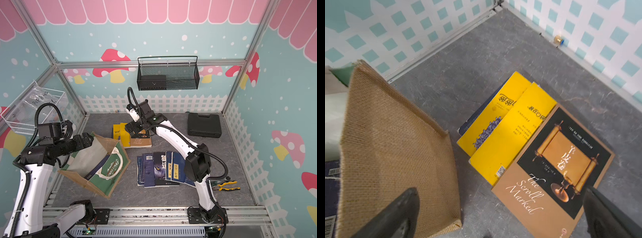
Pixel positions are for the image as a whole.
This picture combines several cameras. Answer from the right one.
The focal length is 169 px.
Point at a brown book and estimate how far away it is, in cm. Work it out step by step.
Location: (549, 175)
Edge pixels: (523, 225), (593, 135)
Size in pixels = sqrt((593 - 523)**2 + (225 - 135)**2) = 114 px
True size ~ 20.8 cm
Depth = focal length * true size / size in pixels = 169 * 20.8 / 114 = 30.8 cm
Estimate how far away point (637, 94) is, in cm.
41.7
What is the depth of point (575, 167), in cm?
32.6
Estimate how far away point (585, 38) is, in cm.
44.4
